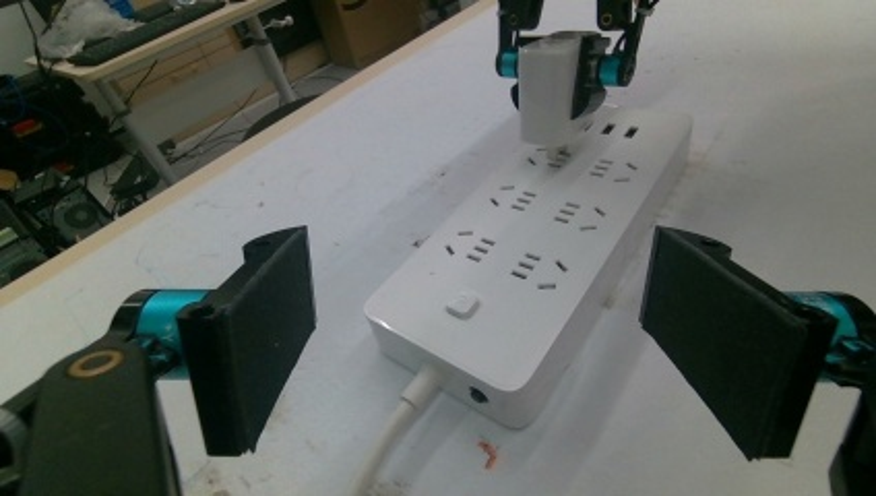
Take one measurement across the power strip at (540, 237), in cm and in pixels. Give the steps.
True size ≈ 9.0 cm
Edge pixels: (471, 195), (616, 284)
Size in pixels = sqrt((616 - 471)^2 + (284 - 195)^2) = 170 px
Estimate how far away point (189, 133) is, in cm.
223.7
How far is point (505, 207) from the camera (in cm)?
24.3
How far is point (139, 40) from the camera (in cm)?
116.2
